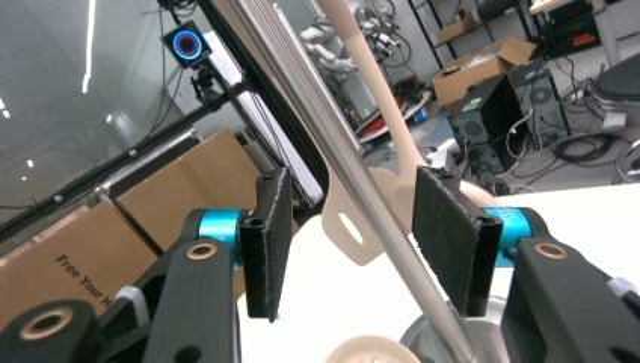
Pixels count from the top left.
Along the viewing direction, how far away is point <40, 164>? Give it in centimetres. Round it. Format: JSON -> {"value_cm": 226}
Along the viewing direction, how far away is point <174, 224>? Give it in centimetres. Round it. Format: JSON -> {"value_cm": 184}
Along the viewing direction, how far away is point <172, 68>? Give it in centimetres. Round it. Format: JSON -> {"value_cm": 275}
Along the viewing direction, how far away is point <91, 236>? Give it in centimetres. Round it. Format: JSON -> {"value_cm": 161}
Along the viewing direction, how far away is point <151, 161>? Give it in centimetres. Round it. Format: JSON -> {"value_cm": 200}
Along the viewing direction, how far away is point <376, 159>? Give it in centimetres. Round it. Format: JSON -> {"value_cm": 274}
